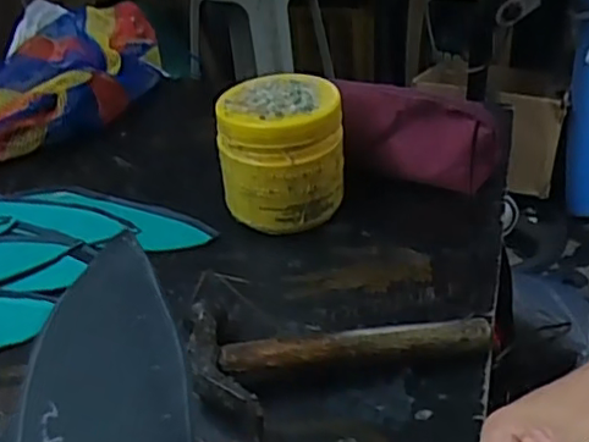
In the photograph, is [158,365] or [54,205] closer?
[158,365]

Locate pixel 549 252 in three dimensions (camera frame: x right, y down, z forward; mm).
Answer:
(573, 70, 1591)

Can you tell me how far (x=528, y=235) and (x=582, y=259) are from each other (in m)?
0.132

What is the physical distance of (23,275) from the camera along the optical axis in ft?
1.753

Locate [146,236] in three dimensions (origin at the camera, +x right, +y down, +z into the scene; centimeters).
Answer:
(-11.9, 1.2, 57.5)

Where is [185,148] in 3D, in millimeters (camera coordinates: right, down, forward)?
(-106, -70, 697)

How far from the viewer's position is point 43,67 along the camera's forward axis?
751 millimetres

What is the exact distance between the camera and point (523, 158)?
1.560m

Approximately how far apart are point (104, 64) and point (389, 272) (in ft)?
1.288

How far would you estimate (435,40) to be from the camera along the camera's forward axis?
191.8cm

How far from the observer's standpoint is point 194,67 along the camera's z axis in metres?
2.457

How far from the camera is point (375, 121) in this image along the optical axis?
59.1 centimetres

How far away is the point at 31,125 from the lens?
0.677 m

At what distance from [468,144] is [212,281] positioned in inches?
9.14

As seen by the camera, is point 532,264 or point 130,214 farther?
point 532,264

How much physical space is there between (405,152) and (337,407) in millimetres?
247

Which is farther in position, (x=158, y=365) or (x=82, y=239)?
(x=82, y=239)

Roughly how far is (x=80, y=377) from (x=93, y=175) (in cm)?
41.7

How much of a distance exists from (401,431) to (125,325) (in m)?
0.189

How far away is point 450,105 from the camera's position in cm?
57.2

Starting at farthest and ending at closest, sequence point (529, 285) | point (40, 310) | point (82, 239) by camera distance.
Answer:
point (529, 285)
point (82, 239)
point (40, 310)

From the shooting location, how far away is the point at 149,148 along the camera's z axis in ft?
2.331

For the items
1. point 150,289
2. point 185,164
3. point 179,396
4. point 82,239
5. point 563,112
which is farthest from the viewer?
point 563,112
